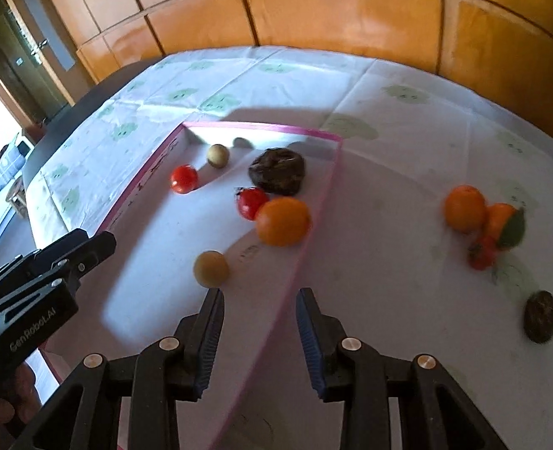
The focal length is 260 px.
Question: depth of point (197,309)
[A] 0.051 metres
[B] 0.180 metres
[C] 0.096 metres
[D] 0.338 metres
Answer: [B] 0.180 metres

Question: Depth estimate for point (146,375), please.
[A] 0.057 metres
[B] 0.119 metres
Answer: [A] 0.057 metres

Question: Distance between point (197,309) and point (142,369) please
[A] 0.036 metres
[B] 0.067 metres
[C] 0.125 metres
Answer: [C] 0.125 metres

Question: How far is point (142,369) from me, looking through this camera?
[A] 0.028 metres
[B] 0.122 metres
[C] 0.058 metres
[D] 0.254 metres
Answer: [C] 0.058 metres

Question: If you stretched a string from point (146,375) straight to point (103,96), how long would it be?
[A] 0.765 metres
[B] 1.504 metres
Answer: [A] 0.765 metres

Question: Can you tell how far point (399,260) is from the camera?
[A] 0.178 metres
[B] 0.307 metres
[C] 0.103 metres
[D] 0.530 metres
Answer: [A] 0.178 metres

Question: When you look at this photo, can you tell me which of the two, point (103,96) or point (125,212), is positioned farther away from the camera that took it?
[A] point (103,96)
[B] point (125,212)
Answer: [A] point (103,96)

